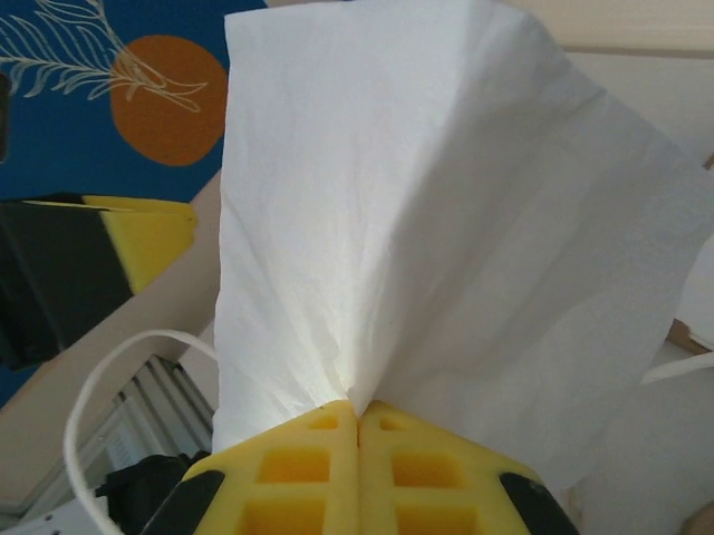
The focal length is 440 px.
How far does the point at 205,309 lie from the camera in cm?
71.7

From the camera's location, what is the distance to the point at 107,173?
545mm

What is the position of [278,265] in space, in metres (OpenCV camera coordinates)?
(-0.020, 0.000, 0.114)

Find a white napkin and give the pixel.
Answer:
(424, 223)

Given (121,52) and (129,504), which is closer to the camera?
(129,504)

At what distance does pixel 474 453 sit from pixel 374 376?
0.082ft

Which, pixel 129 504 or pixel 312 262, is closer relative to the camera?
pixel 312 262

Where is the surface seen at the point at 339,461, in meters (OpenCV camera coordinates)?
(-0.002, 0.030, 0.067)

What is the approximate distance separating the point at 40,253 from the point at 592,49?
71.0 cm

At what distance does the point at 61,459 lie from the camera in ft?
2.12

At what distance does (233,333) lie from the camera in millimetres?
137

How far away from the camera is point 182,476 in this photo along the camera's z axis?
403 mm

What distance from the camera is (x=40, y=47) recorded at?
1.508 ft

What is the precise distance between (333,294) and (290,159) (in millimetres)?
36

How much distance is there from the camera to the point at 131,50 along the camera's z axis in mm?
514

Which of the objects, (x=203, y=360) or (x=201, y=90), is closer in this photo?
(x=201, y=90)

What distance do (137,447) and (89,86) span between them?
0.47 m

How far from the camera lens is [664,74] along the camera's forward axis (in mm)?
530
